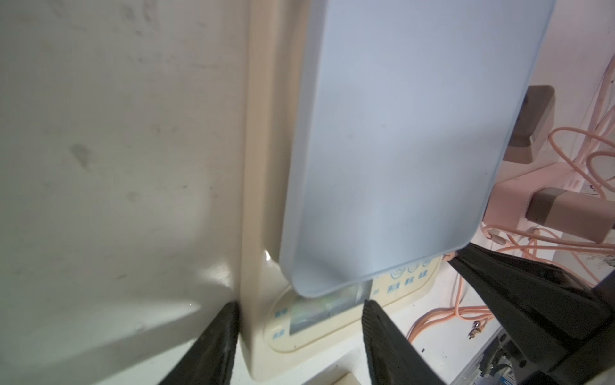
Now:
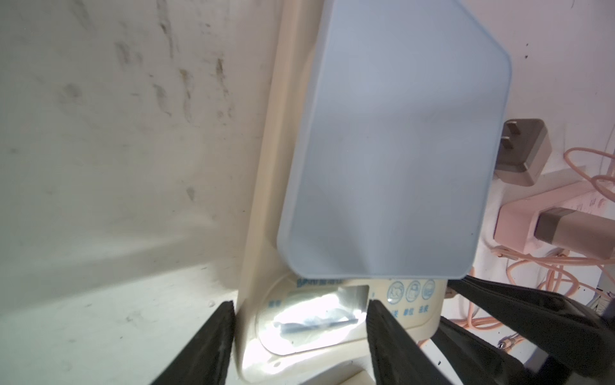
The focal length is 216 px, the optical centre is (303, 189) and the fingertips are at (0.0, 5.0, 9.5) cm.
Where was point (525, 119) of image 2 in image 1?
[536, 86]
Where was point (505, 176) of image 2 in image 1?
[509, 152]
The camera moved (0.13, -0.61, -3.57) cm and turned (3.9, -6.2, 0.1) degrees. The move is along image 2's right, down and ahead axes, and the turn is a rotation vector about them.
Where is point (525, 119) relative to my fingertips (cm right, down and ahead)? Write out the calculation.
Same point in image 1: (536, 86)
Lens distortion: small
Without the rotation = (536, 86) rotated by (-3.9, 6.2, -0.1) degrees = (584, 91)
Shift in x = 584 - 525 = 59 px
Pixels from centre = 584 - 303 = 281 px
Depth = (focal length · move right - pixels from centre · move ahead) / shift = (216 · 0.13 - 281 · (-3.57)) / 59 = (28.08 - (-1003.17)) / 59 = 1031.25 / 59 = 17.5 cm
Right of the camera ≈ 18.1 cm
Down from the camera ≈ -5.3 cm
From the fingertips = (right, down, depth) - fingertips = (18.1, -5.3, 17.5) - (0.0, 5.0, 9.5) = (18.1, -10.3, 8.0) cm
If I closed now, would that point be between the fingertips? no
